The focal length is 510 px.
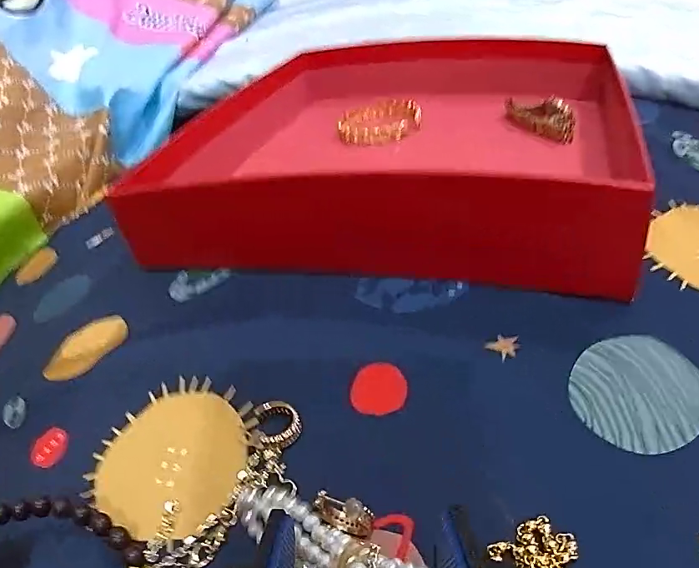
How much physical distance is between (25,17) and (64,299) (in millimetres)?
405

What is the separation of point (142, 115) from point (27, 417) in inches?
13.54

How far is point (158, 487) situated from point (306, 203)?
4.63 inches

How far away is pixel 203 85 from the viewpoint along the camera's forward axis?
46.2 cm

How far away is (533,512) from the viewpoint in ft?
0.407

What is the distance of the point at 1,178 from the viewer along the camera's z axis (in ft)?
1.177

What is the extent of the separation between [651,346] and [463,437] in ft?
0.252

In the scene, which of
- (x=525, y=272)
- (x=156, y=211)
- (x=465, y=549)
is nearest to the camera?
(x=465, y=549)

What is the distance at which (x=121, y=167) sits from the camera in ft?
1.436

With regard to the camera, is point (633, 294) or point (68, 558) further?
point (633, 294)

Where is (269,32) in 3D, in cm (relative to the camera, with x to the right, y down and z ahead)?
(-9.2, -30.1, 55.4)

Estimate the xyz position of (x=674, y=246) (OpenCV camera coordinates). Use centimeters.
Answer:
(14.2, -2.4, 19.8)

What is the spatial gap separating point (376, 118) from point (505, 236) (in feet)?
0.705

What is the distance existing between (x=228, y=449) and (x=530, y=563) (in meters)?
0.103

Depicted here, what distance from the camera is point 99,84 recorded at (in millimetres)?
442

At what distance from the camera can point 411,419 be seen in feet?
0.517

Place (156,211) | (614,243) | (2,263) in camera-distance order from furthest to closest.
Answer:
(2,263), (156,211), (614,243)

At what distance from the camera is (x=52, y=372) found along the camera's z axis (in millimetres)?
220

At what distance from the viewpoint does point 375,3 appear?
1.982 feet

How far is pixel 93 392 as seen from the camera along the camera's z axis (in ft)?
0.660

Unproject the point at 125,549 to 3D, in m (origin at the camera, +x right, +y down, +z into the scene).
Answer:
(-0.074, 0.081, 0.139)

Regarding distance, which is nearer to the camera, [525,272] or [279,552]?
[279,552]

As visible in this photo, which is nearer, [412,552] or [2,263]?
[412,552]
